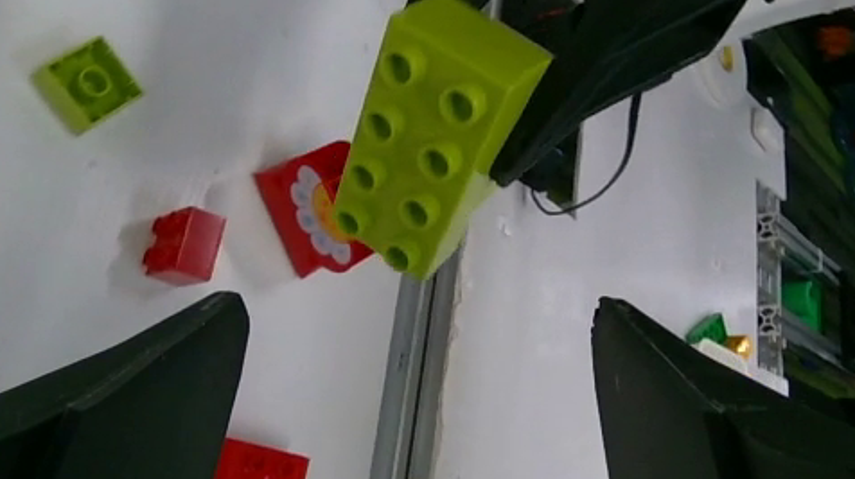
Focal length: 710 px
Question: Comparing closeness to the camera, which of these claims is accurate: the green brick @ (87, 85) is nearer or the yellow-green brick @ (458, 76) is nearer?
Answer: the yellow-green brick is nearer

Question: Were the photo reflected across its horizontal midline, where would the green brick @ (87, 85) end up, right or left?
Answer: left

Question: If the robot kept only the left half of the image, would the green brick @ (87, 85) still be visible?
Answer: yes

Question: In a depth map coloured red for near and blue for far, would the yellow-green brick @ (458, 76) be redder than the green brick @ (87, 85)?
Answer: yes

